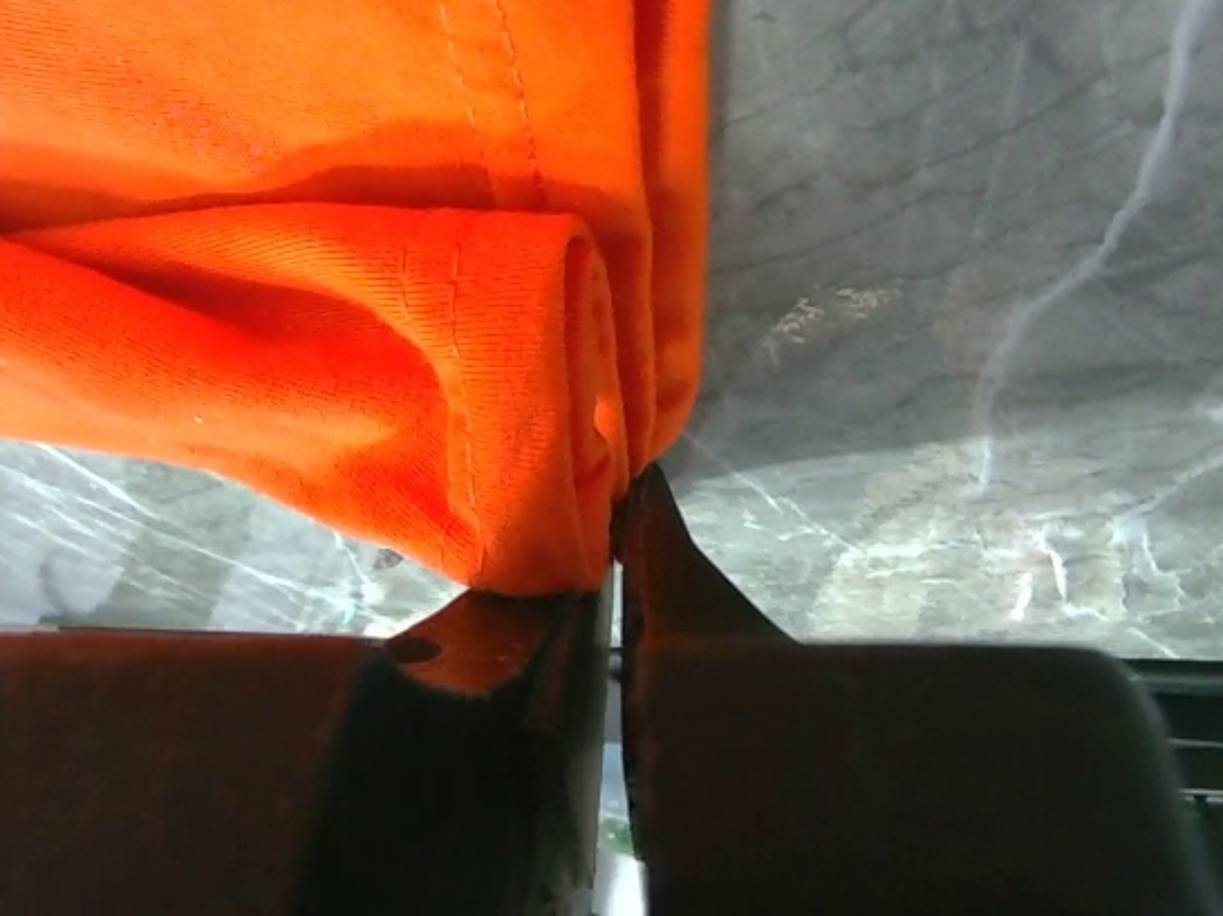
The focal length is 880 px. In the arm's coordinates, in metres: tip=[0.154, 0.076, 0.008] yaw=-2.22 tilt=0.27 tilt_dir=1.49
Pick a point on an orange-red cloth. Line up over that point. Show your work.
Orange-red cloth: at (314, 133)
Where the gripper would land: (626, 468)
Gap right in the picture ~ -0.028 m
Gap up in the picture ~ 0.075 m
Picture right, in the arm's axes = (cos(yaw), sin(yaw)) = (cos(-2.22), sin(-2.22)) = (-0.605, -0.797)
Picture up, in the arm's axes = (-sin(yaw), cos(yaw)) = (0.797, -0.605)
Move = gap right * picture right + gap up * picture up = -0.028 * (-0.605, -0.797) + 0.075 * (0.797, -0.605) = (0.077, -0.023) m
Target = tip + move = (0.154, 0.076) + (0.077, -0.023) = (0.231, 0.053) m
Length of the move = sqrt(0.077**2 + (-0.023)**2) = 0.080 m
Already lined up (within 0.02 m)? 0.080 >= 0.02, so no
